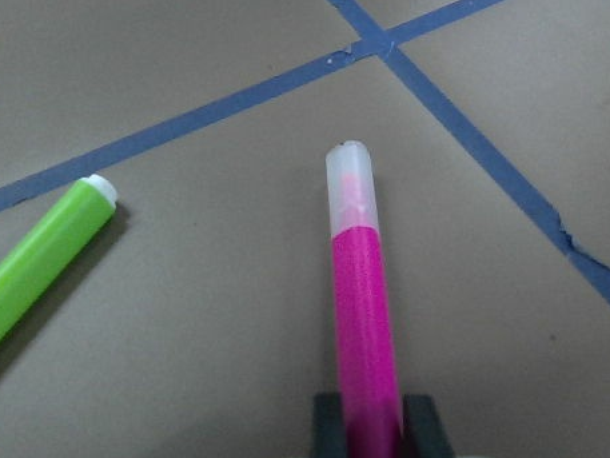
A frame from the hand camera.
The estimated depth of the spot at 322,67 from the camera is 24.9 cm.
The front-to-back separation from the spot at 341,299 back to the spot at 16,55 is 8.7 cm.
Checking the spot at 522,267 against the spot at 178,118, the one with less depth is the spot at 522,267.
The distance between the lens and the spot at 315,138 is 22.9 cm.
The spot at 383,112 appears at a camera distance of 23.4 cm.
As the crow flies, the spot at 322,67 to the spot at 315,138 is 3.8 cm.
